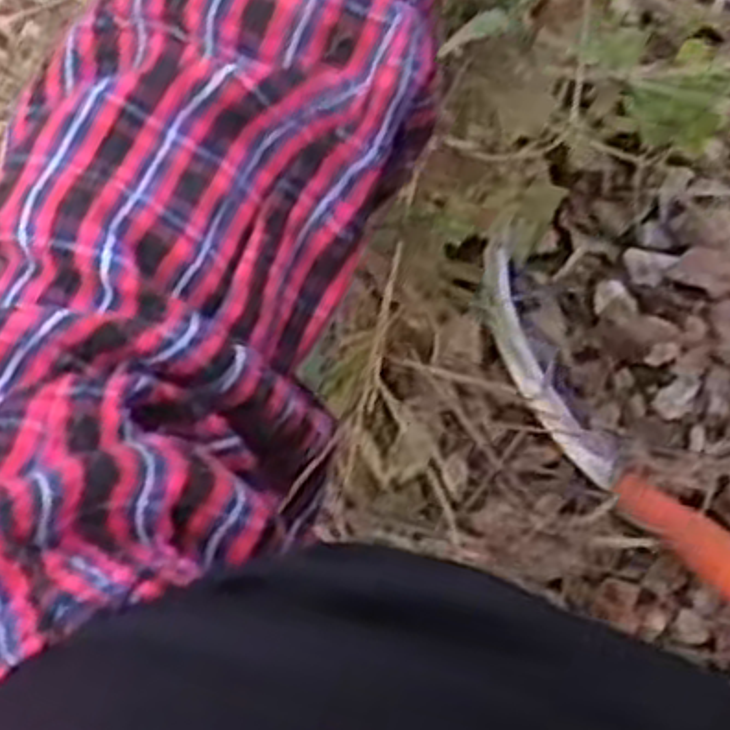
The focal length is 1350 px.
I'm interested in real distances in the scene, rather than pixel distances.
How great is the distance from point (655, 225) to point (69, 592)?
1.776ft

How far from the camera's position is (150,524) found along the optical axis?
0.707ft

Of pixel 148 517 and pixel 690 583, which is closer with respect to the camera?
pixel 148 517

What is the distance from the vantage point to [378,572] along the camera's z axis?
19.1cm

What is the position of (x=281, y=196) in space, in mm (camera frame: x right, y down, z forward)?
(-18, -35, 287)

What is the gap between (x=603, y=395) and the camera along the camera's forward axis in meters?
0.673

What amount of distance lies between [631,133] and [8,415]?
0.487 metres

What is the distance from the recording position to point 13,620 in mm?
190

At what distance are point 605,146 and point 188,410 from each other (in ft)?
1.485

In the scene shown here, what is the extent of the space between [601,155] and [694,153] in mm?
48

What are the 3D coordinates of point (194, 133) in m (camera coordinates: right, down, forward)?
(-0.035, -0.047, 0.278)

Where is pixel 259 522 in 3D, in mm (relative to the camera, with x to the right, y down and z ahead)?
(-17, 26, 223)

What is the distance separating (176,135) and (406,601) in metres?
0.127

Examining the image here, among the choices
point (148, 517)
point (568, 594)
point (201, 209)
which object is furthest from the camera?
point (568, 594)

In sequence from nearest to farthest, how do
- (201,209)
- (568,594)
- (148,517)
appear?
1. (148,517)
2. (201,209)
3. (568,594)

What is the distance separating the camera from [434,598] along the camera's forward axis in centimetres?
18.7

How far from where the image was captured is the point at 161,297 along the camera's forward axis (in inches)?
10.24

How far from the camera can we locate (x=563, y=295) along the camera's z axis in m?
0.671

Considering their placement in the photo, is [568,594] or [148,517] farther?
[568,594]

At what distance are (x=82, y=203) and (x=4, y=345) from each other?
0.035 meters

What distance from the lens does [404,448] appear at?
622 millimetres

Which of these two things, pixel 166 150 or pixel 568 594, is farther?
pixel 568 594

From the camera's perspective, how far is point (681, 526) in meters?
0.630
